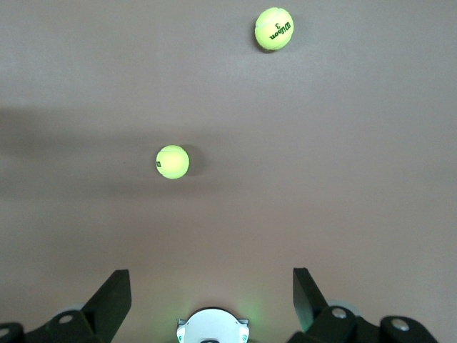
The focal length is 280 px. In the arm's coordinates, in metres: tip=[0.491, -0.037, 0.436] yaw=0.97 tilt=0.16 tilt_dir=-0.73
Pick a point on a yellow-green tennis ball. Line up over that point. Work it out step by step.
Yellow-green tennis ball: at (273, 31)
Where the gripper would land: (227, 144)
Gap right in the image ≈ 0.084 m
Gap up in the image ≈ 0.206 m
Image right, in the arm's axes = (cos(yaw), sin(yaw)) = (cos(0.97), sin(0.97)) = (0.565, 0.825)
Image up, in the arm's axes = (-sin(yaw), cos(yaw)) = (-0.825, 0.565)
Move = gap right * image right + gap up * image up = 0.084 * (0.565, 0.825) + 0.206 * (-0.825, 0.565) = (-0.122, 0.186) m
New position = tip + move = (0.491, -0.037) + (-0.122, 0.186) = (0.369, 0.149) m
Distance to move = sqrt((-0.122)^2 + 0.186^2) = 0.222 m
Lined up before the move (within 0.02 m)? 0.222 >= 0.02, so no
